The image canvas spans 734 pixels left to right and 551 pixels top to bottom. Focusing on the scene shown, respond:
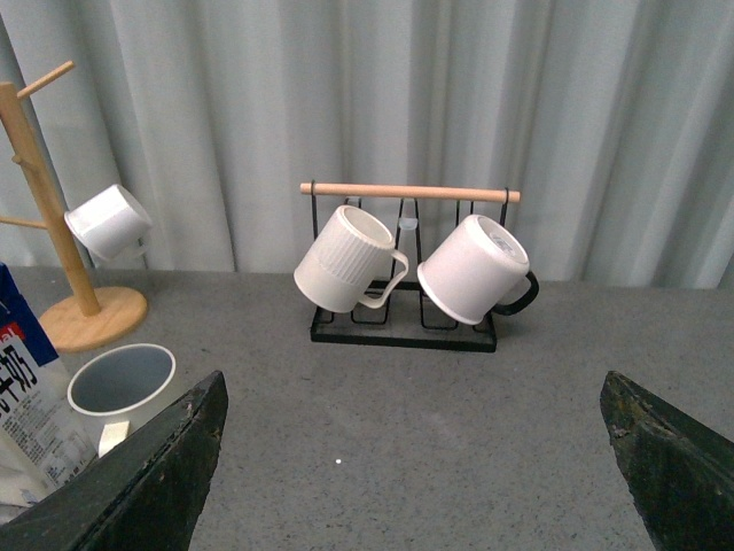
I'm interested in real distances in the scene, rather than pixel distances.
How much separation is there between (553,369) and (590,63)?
0.37 meters

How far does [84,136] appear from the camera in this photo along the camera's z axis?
597 millimetres

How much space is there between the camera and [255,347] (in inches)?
21.85

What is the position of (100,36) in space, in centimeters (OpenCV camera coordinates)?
(-33.1, -30.3, 55.9)

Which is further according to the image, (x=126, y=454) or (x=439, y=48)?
(x=439, y=48)

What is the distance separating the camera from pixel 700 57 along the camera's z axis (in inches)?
21.06

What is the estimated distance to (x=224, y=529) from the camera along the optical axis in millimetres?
358

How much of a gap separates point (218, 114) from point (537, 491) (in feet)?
1.88

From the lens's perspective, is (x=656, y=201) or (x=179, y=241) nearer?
(x=656, y=201)

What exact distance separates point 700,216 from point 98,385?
2.541ft

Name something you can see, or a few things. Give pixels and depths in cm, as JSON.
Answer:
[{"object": "cup", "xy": [120, 385], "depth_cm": 40.5}]

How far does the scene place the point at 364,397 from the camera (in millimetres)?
482

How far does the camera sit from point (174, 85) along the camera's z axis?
55.7 cm

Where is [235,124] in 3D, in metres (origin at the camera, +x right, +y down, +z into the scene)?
(-0.176, -0.209, 0.607)

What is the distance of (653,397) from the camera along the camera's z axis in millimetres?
87

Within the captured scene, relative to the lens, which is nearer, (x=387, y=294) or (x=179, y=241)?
(x=387, y=294)

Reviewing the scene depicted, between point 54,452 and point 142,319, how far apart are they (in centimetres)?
27.5

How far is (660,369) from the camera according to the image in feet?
1.71
